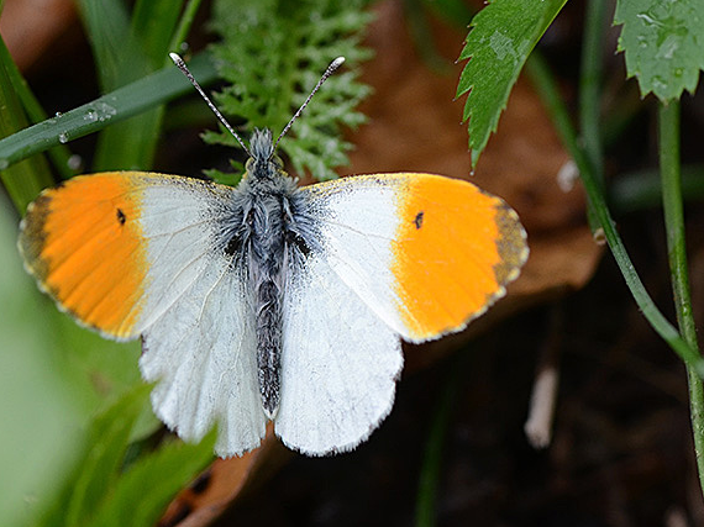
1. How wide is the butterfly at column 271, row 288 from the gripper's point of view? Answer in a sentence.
It measures about 1.5 inches.
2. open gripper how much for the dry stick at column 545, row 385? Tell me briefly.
Around 0.1 inches across.
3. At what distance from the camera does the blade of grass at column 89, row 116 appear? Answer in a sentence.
It's about 4.3 inches away.
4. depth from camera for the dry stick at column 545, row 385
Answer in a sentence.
The dry stick at column 545, row 385 sits about 5.1 inches away.
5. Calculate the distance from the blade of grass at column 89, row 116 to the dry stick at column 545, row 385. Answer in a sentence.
I get 2.0 inches.
